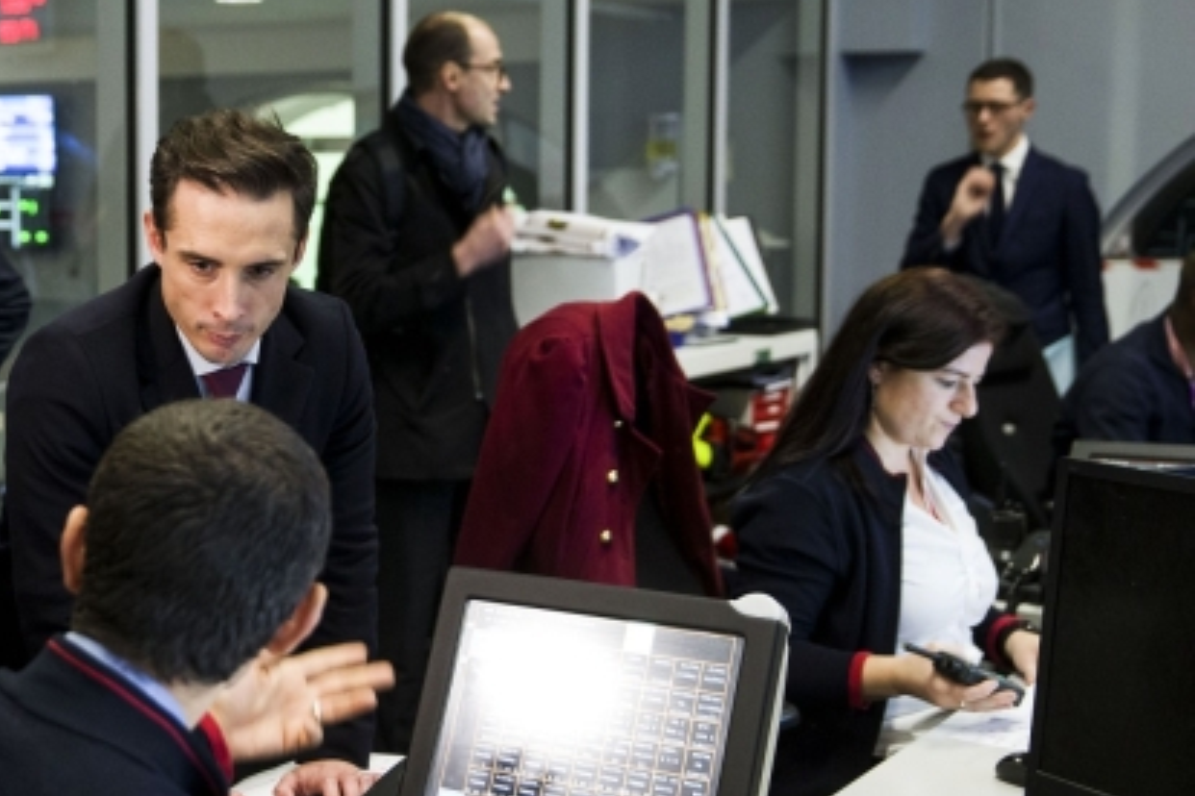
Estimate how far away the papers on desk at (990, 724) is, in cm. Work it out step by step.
Opposite edges: (930, 733), (1035, 699)
Real size ≈ 15.1 cm
Size in pixels = √((1035 − 930)² + (733 − 699)²) = 110 px
Focal length ≈ 1950 px
Depth = focal length × real size ÷ size in pixels = 1950 × 15.1 ÷ 110 = 267.7 cm
